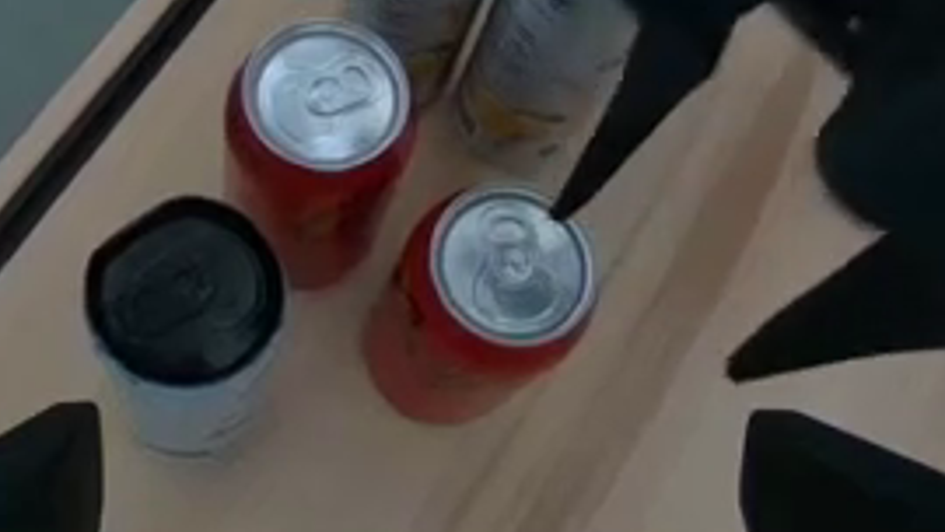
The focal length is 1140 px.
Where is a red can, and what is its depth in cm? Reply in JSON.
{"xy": [323, 99], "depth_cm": 36.9}
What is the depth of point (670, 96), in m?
0.26
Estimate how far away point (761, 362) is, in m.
0.30
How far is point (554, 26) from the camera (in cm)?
39.4
